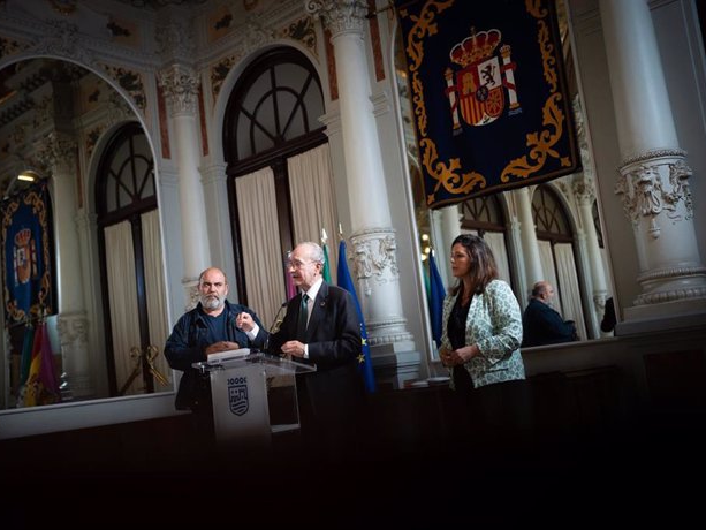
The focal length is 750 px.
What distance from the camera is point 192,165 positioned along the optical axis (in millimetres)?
7392

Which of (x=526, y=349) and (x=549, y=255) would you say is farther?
(x=549, y=255)

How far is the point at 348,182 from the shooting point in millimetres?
6008

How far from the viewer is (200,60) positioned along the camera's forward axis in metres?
7.53

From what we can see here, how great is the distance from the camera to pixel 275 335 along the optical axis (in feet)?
11.3

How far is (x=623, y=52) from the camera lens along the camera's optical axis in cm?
456

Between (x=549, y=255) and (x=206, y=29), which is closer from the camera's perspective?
(x=549, y=255)

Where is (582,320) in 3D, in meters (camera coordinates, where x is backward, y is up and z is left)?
(-5.62, -0.42, -1.71)

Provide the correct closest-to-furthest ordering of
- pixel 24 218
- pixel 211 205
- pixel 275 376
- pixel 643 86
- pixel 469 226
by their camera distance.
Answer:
pixel 275 376, pixel 643 86, pixel 469 226, pixel 211 205, pixel 24 218

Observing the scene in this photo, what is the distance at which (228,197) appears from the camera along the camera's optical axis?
7.38m

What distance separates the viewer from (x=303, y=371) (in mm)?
2848

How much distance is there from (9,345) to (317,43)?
20.7ft

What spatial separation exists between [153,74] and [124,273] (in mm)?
2273

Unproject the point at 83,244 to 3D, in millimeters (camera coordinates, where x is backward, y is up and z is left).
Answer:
(-8736, 235, 3137)

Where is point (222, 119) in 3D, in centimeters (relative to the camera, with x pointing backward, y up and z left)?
(-742, 144, 129)

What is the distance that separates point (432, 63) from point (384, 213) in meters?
1.21

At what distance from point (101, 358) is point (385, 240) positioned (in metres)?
4.29

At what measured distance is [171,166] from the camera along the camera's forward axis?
7484mm

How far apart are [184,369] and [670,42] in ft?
11.7

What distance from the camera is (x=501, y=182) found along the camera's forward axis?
17.6 feet

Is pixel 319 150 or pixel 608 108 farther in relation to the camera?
pixel 319 150

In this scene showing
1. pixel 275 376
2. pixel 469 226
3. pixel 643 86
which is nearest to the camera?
pixel 275 376

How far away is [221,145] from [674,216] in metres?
4.47
